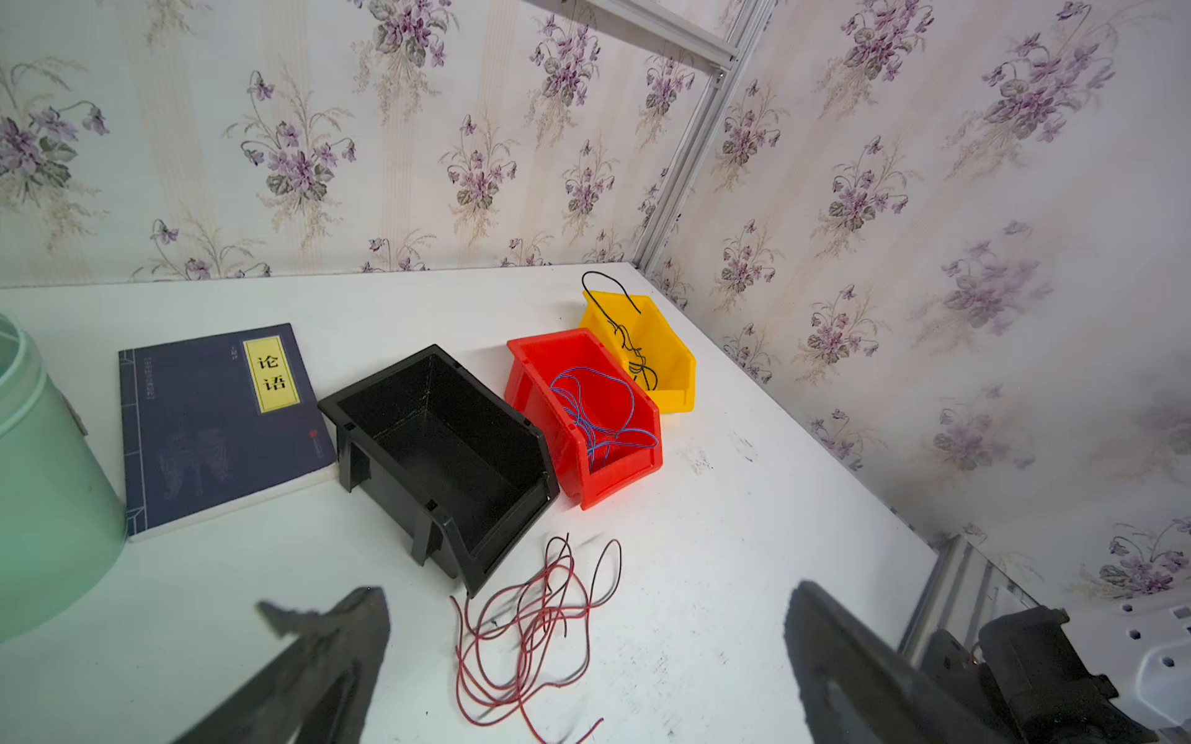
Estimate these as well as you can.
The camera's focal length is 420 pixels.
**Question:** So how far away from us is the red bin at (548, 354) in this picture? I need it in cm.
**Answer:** 50.1

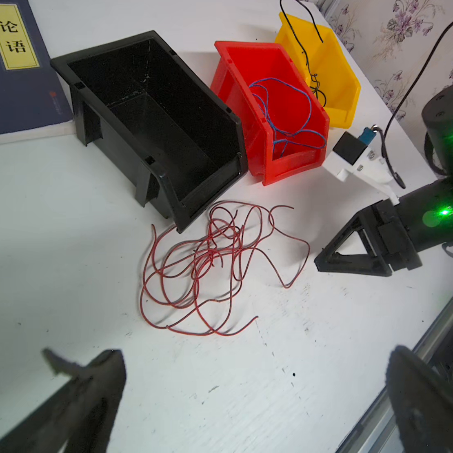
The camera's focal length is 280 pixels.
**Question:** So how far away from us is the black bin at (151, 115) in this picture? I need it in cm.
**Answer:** 35.5

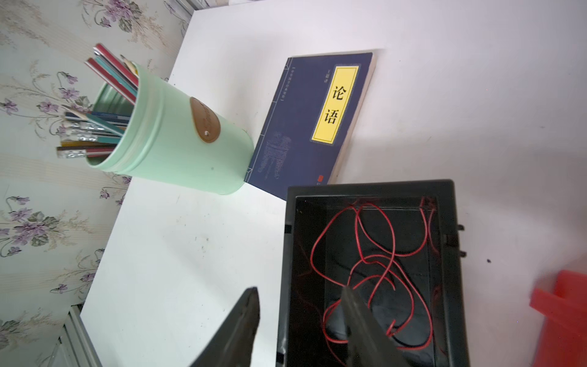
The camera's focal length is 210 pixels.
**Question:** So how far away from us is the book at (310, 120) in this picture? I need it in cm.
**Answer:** 26.4

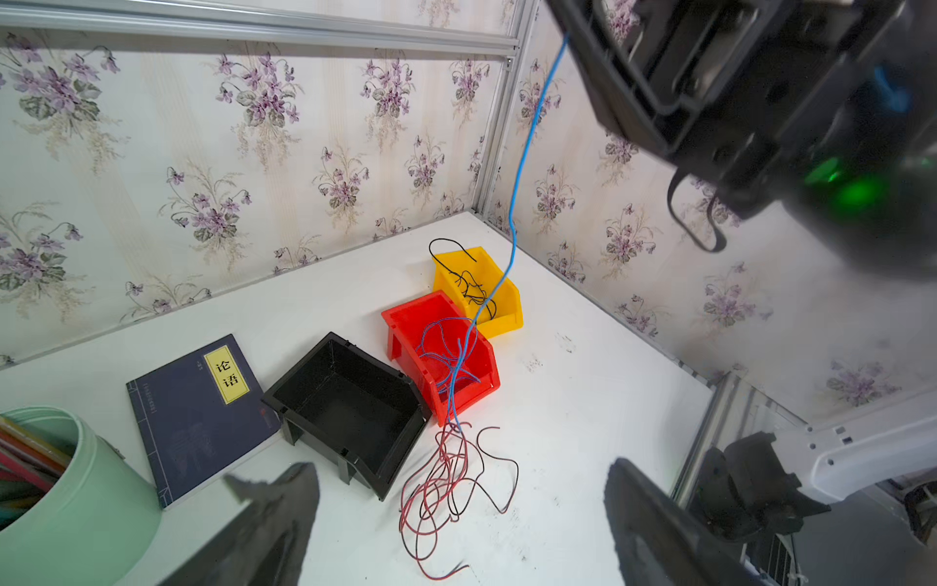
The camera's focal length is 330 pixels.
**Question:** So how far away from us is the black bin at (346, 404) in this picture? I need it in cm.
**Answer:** 48.3

